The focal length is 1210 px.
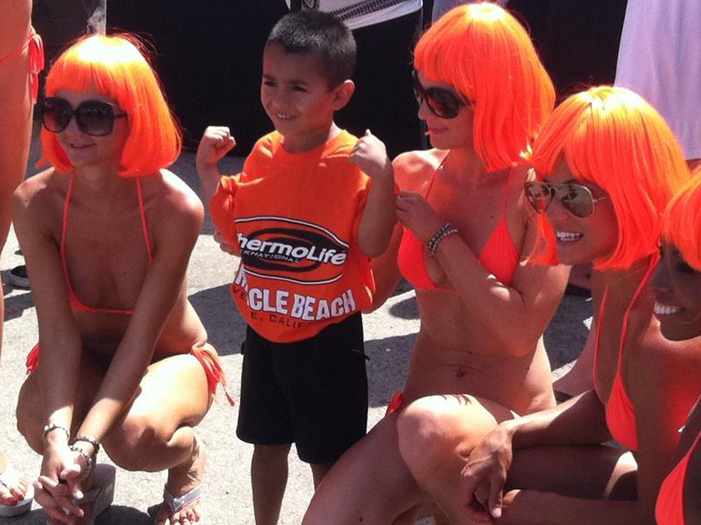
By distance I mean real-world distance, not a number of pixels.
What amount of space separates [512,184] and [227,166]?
406 centimetres

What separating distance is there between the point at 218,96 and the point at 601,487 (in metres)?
4.36

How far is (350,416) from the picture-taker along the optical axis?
287 centimetres

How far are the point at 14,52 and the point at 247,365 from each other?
101 centimetres

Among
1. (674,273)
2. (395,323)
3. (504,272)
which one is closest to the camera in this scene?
(674,273)

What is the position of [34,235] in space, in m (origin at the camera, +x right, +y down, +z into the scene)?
(-0.77, -0.07, 3.02)

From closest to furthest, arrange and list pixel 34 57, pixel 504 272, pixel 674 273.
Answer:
1. pixel 674 273
2. pixel 504 272
3. pixel 34 57

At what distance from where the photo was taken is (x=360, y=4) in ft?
15.0

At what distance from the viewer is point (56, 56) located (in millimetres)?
5091

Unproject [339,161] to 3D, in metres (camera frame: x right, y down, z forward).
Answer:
(-0.03, -0.24, 2.84)

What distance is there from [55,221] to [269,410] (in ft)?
2.34

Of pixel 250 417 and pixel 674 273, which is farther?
pixel 250 417

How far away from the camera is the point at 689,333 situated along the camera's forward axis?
6.44 ft

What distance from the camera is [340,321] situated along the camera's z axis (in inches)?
112

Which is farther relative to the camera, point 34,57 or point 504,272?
point 34,57

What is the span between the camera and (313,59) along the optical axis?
9.13 ft

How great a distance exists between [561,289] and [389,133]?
11.2 ft

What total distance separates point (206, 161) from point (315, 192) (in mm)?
288

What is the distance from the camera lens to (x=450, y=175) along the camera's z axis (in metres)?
2.81

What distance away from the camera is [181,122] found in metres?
6.67

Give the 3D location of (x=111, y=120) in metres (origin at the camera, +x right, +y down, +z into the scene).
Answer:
(-0.56, -0.34, 2.92)

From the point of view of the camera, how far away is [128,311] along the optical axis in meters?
3.09
